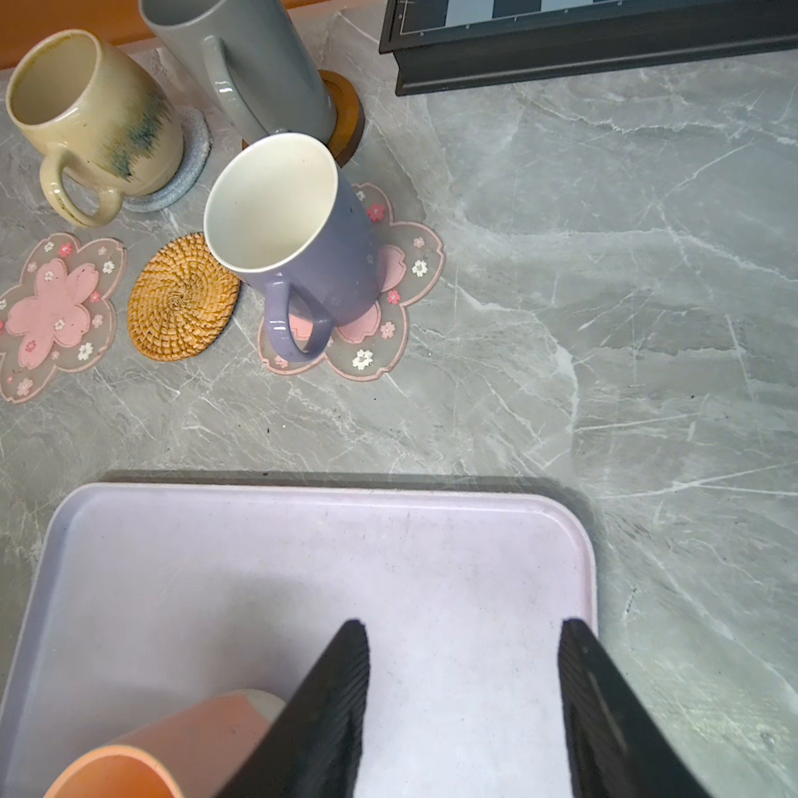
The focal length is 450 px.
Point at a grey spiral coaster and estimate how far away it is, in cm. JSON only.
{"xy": [195, 131], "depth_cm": 41.7}
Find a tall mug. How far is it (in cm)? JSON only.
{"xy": [231, 40], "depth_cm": 27.8}
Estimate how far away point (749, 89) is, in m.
0.31
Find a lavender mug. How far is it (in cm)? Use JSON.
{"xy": [284, 217], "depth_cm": 30.8}
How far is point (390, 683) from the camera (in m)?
0.26
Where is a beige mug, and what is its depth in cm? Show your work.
Pixel: (89, 106)
Edges: (42, 153), (154, 79)
Span in the image = √((154 − 42)² + (153 − 79)²) = 134 px
Physical span ≈ 9.6 cm
Depth = focal length × physical span ÷ span in the image = 450 × 9.6 ÷ 134 = 32.2 cm
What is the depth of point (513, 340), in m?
0.30
